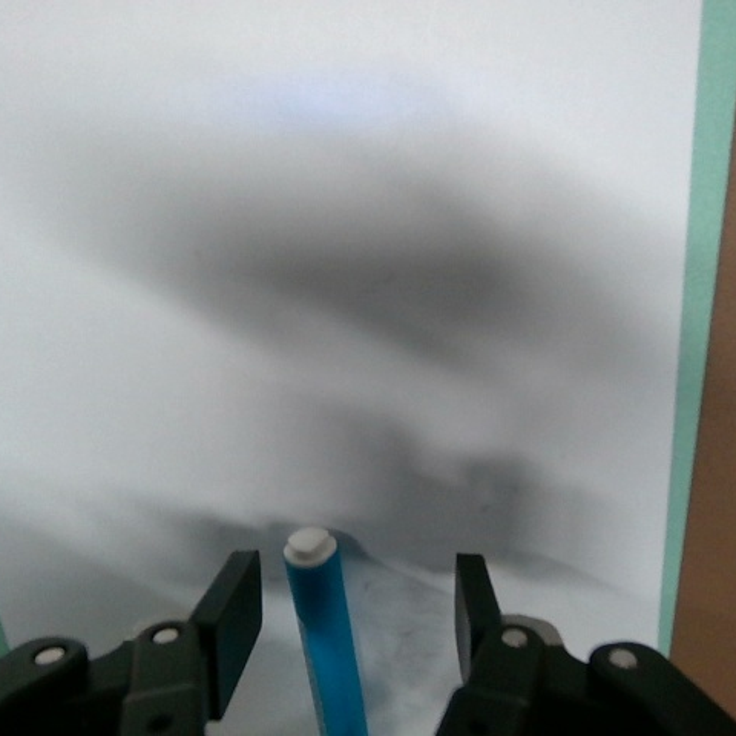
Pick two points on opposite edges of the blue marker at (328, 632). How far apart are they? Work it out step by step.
Actual span ~ 1.4 cm
Endpoints: (302, 637), (350, 629)
Span in pixels = sqrt((350 - 302)**2 + (637 - 629)**2) = 49 px
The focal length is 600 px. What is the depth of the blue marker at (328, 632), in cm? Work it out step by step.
Distance = focal length * actual span / span in pixels = 600 * 1.4 / 49 = 17.1 cm
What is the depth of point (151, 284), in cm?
15.6
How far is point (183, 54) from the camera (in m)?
0.14
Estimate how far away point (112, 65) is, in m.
0.14
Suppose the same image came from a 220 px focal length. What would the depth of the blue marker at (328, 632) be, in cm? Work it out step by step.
Distance = focal length * actual span / span in pixels = 220 * 1.4 / 49 = 6.3 cm
